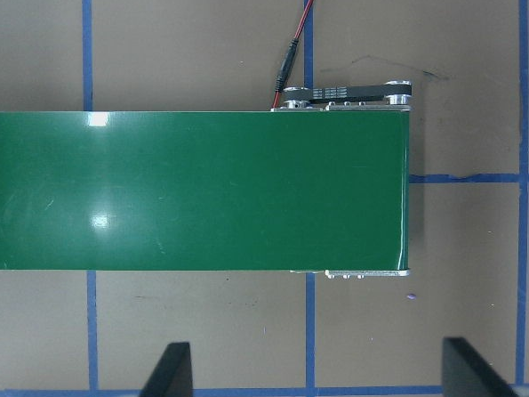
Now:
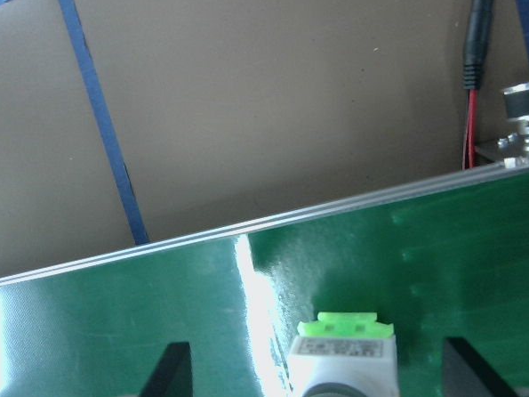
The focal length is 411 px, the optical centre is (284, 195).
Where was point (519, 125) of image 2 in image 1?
[286, 104]
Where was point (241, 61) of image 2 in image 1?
[175, 47]
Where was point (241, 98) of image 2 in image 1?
[170, 64]
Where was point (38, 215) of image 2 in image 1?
[23, 96]
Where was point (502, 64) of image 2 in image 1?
[293, 85]
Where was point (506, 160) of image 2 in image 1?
[271, 109]
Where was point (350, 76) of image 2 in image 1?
[227, 70]
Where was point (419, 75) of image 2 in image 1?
[258, 79]
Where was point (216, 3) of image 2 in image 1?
[170, 15]
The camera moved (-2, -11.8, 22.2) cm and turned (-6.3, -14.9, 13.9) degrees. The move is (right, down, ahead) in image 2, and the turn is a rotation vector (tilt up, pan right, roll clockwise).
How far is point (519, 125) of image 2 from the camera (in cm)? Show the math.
In image 1: (286, 104)
Lens distortion: small
Without the rotation = (286, 104) rotated by (6.3, 14.9, -13.9) degrees = (367, 41)
Disparity in x = 367 - 519 = -152 px
Pixels from centre = 367 - 284 = 83 px
Depth = (focal length * move right - pixels from centre * move ahead) / disparity = (411 * (-2) - 83 * 22.2) / (-152) = (-822 - 1842.6) / (-152) = -2664.6 / (-152) = 17.5 cm
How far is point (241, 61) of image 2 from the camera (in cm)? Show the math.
In image 1: (175, 47)
Lens distortion: small
Without the rotation = (175, 47) rotated by (6.3, 14.9, -13.9) degrees = (244, 20)
Disparity in y = 20 - 61 = -41 px
Pixels from centre = 20 - 195 = -175 px
Depth = (focal length * move down - pixels from centre * move ahead) / disparity = (411 * (-11.8) - (-175) * 22.2) / (-41) = (-4849.8 - (-3885)) / (-41) = -964.8 / (-41) = 23.5 cm
